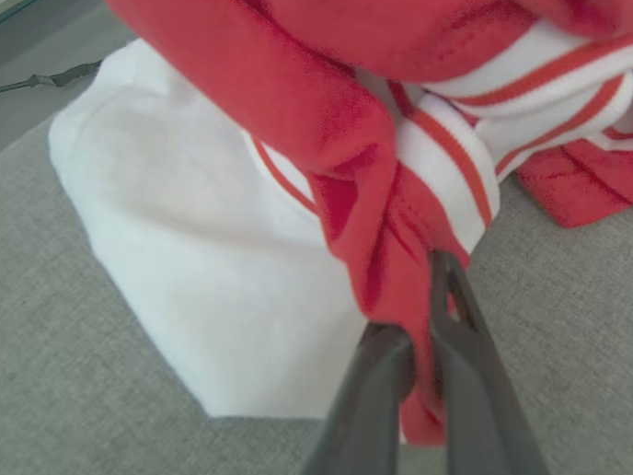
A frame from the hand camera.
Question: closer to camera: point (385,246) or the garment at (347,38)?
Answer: The garment at (347,38)

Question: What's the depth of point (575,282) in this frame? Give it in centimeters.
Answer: 11.3 cm

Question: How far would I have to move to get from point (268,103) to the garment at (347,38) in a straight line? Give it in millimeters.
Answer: 20 mm

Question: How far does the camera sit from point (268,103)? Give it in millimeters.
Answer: 83 mm

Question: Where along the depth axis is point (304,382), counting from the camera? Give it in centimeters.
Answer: 11.9 cm

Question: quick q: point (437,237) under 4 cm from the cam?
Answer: Nope

